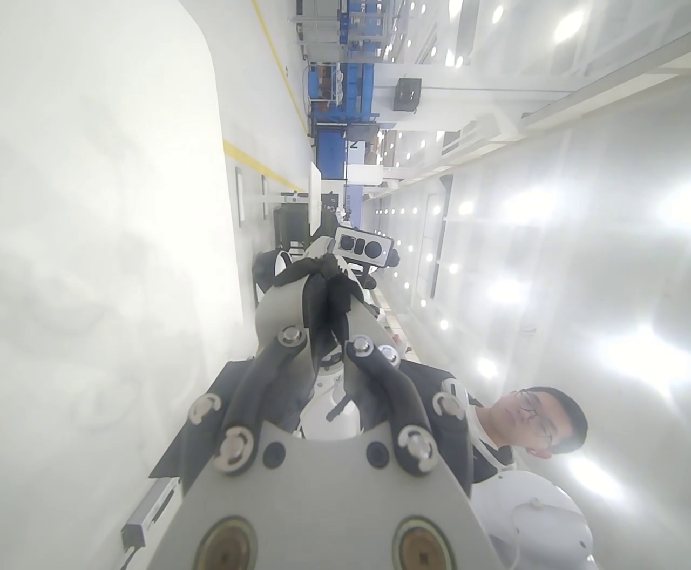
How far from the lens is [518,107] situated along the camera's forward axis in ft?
13.196

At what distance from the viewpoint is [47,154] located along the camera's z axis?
194mm

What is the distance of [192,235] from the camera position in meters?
0.390

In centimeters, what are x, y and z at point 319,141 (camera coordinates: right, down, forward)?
(-29.5, -320.7, 542.6)

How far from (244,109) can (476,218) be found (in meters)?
4.610

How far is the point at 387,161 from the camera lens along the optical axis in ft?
20.181

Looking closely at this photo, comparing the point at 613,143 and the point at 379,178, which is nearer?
the point at 613,143

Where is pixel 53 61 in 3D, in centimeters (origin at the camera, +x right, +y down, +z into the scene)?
(-22.8, -18.1, 19.7)

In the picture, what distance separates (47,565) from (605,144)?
4916 millimetres

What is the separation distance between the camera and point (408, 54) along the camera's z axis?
483.1 cm

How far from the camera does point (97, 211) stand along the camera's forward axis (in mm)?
235

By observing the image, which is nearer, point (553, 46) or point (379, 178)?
point (553, 46)

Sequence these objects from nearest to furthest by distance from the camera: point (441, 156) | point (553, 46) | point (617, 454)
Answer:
point (617, 454), point (553, 46), point (441, 156)

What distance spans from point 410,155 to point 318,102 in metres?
2.641

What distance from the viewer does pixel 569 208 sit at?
3286 millimetres

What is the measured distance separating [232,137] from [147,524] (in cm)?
232.1

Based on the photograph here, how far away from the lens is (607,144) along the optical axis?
2.932 meters

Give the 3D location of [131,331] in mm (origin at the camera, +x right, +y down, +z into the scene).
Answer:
(-231, 56, 277)

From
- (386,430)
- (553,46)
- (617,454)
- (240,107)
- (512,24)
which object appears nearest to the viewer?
(386,430)

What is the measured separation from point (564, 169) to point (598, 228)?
0.993 metres

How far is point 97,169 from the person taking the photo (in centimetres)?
23.5

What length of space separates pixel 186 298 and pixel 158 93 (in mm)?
277

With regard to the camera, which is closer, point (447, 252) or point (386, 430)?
point (386, 430)
